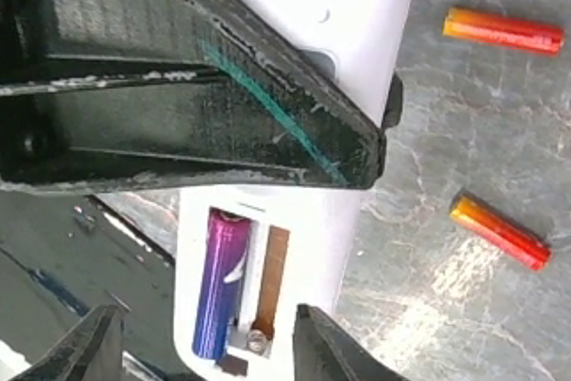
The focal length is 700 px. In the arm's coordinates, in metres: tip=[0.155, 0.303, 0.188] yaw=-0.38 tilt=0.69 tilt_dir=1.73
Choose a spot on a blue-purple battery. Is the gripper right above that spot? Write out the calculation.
Blue-purple battery: at (227, 233)
Spot straight below the gripper: (250, 274)
Error right in the image ≈ -0.004 m
Error up in the image ≈ 0.012 m
Image right, in the arm's axes = (cos(yaw), sin(yaw)) = (cos(-0.38), sin(-0.38)) = (0.929, -0.371)
Image up, in the arm's axes = (-sin(yaw), cos(yaw)) = (0.371, 0.929)
Move = error right × image right + error up × image up = -0.004 × (0.929, -0.371) + 0.012 × (0.371, 0.929) = (0.001, 0.013) m
Goal = tip + move = (0.155, 0.303) + (0.001, 0.013) = (0.156, 0.316) m
Length of the move = √(0.001² + 0.013²) = 0.013 m
Lined up (within 0.02 m)? 0.013 < 0.02, so yes
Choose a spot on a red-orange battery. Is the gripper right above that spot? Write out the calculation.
Red-orange battery: at (472, 25)
Spot straight below the gripper: (250, 274)
Error right in the image ≈ 0.041 m
Error up in the image ≈ 0.059 m
Image right, in the arm's axes = (cos(yaw), sin(yaw)) = (cos(-0.38), sin(-0.38)) = (0.929, -0.371)
Image up, in the arm's axes = (-sin(yaw), cos(yaw)) = (0.371, 0.929)
Move = error right × image right + error up × image up = 0.041 × (0.929, -0.371) + 0.059 × (0.371, 0.929) = (0.060, 0.040) m
Goal = tip + move = (0.155, 0.303) + (0.060, 0.040) = (0.215, 0.343) m
Length of the move = √(0.060² + 0.040²) = 0.072 m
Lined up (within 0.02 m)? 0.072 ≥ 0.02, so no
